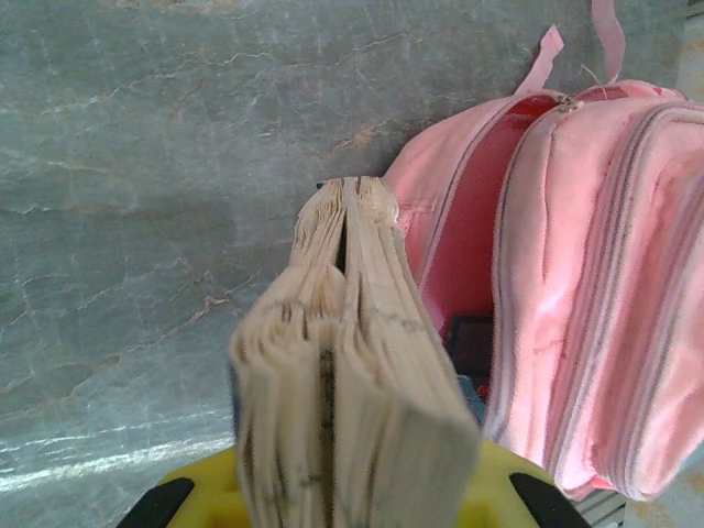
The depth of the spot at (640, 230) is 8.6 in.
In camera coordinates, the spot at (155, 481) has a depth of 9.6 in.
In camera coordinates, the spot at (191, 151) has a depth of 9.3 in.
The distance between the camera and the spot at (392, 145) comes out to 12.6 in.
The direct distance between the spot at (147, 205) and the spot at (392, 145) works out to 6.9 in.
